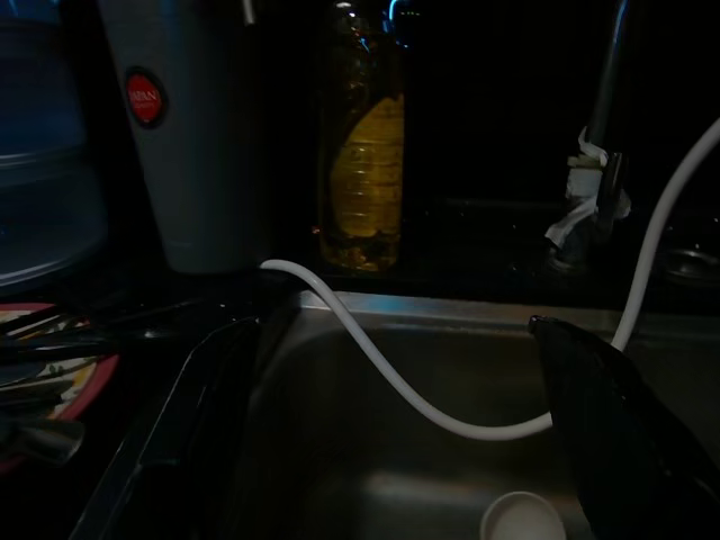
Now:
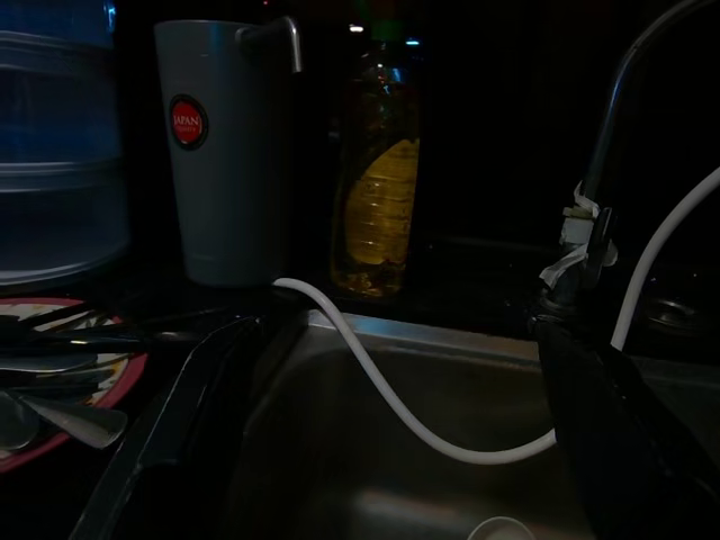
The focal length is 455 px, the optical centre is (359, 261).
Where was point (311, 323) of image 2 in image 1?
[303, 305]
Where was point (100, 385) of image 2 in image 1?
[62, 396]
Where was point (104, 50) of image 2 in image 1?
[48, 24]
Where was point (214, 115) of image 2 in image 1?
[173, 87]
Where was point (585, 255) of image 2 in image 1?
[595, 209]
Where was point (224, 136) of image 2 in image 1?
[187, 110]
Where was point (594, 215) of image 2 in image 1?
[602, 163]
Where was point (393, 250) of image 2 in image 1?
[385, 220]
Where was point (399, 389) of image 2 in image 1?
[402, 367]
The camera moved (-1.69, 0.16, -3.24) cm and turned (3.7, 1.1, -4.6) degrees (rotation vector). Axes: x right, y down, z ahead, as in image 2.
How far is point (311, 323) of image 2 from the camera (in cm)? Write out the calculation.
Same point in image 1: (303, 305)
Lens distortion: small
Corrected for the turn = (303, 305) rotated by (-3.7, -1.1, 4.6) degrees = (289, 330)
Parallax in x = 289 - 311 = -22 px
Pixels from centre = 289 - 359 = -70 px
Depth = (focal length · move right - pixels from centre · move ahead) / parallax = (455 · (-1.69) - (-70) · (-3.24)) / (-22) = (-768.95 - 226.8) / (-22) = -995.75 / (-22) = 45.3 cm
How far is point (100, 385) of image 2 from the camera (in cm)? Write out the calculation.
Same point in image 1: (62, 396)
Lens distortion: small
Corrected for the turn = (62, 396) rotated by (-3.7, -1.1, 4.6) degrees = (32, 405)
Parallax in x = 32 - 100 = -68 px
Pixels from centre = 32 - 359 = -327 px
Depth = (focal length · move right - pixels from centre · move ahead) / parallax = (455 · (-1.69) - (-327) · (-3.24)) / (-68) = (-768.95 - 1059.48) / (-68) = -1828.43 / (-68) = 26.9 cm
